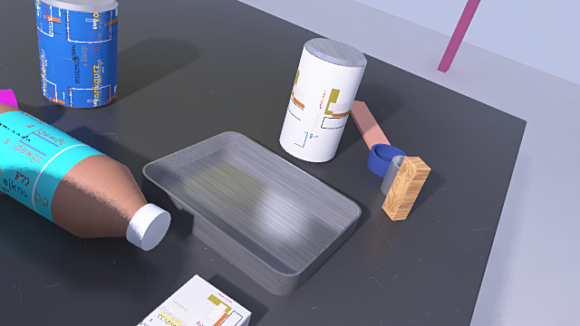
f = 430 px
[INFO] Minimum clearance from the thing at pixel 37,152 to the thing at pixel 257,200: 20 millimetres
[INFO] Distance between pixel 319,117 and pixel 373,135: 145 millimetres
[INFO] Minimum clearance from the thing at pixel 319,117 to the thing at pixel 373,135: 54 millimetres
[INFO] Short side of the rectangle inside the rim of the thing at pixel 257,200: 121 millimetres
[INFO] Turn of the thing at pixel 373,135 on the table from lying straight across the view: 82 degrees
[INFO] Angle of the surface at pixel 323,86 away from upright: 0 degrees
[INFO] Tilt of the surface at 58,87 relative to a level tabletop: 90 degrees
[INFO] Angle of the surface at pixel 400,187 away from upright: 0 degrees
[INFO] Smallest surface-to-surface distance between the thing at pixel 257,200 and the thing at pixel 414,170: 46 millimetres
